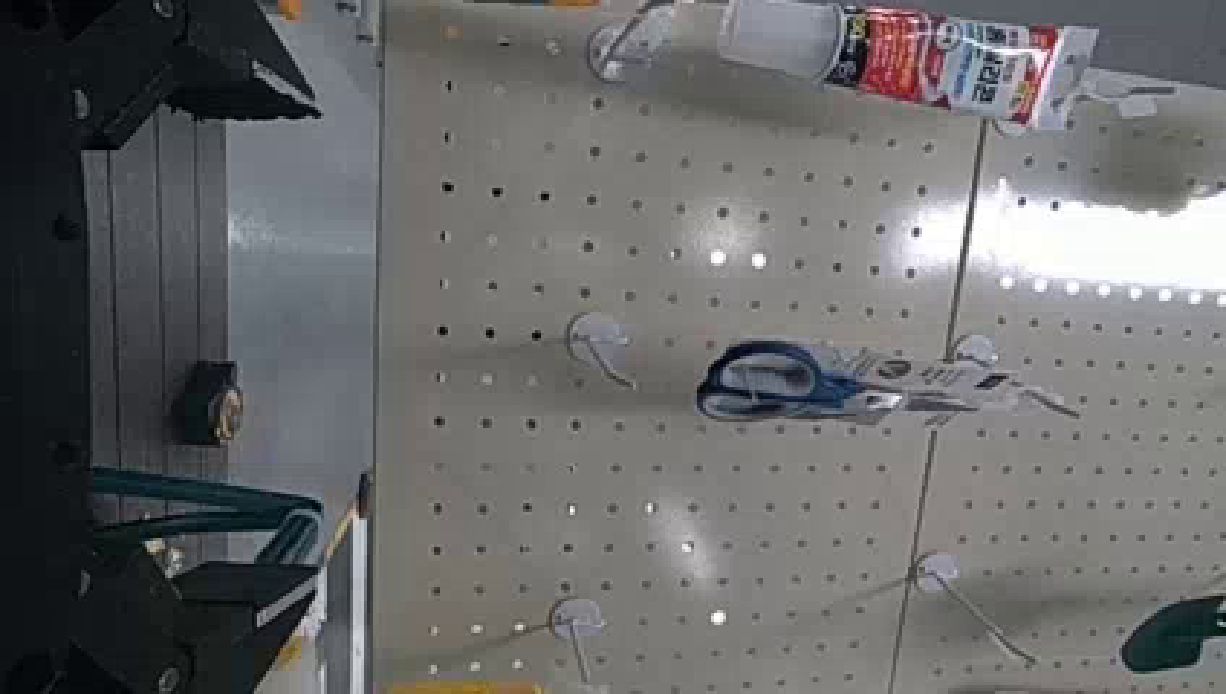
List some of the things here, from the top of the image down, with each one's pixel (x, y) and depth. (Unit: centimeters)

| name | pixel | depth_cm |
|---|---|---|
| white pegboard hook | [617, 47] | 35.9 |
| white pegboard hook | [1132, 102] | 35.6 |
| beige pegboard | [568, 255] | 39.5 |
| beige pegboard | [1094, 270] | 47.0 |
| white pegboard hook | [594, 339] | 40.5 |
| white pegboard hook | [978, 351] | 46.1 |
| white pegboard hook | [938, 573] | 48.8 |
| white pegboard hook | [573, 620] | 43.5 |

